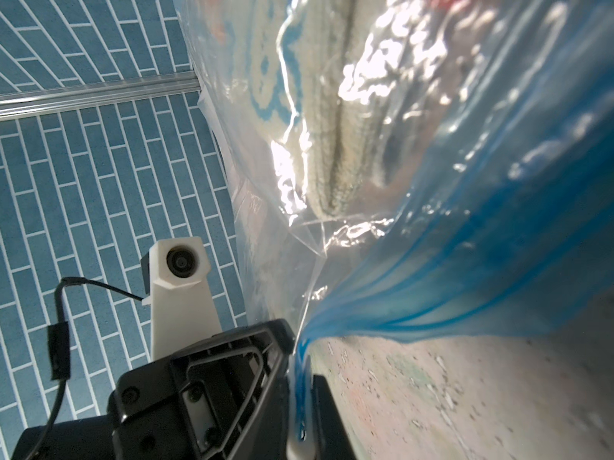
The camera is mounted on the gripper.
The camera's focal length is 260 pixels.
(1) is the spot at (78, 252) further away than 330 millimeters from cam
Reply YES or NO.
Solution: YES
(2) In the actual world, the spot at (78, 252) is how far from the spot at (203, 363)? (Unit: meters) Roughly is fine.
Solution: 0.65 meters
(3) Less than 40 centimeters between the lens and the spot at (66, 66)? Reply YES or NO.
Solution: NO
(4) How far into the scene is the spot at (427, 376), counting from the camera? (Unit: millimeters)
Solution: 119 millimeters
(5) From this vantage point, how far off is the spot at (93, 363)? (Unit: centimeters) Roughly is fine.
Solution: 55 centimeters
